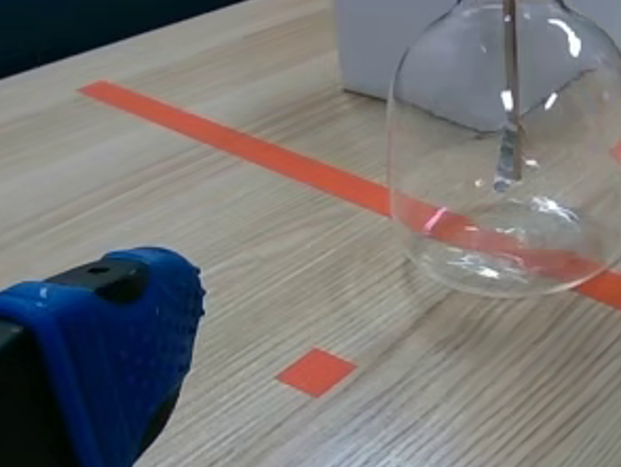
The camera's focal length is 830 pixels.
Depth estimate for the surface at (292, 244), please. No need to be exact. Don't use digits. three hundred fifty-five millimetres
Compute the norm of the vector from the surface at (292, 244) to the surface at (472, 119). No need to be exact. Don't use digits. one hundred twelve millimetres
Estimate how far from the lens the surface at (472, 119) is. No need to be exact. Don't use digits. two hundred seventy millimetres
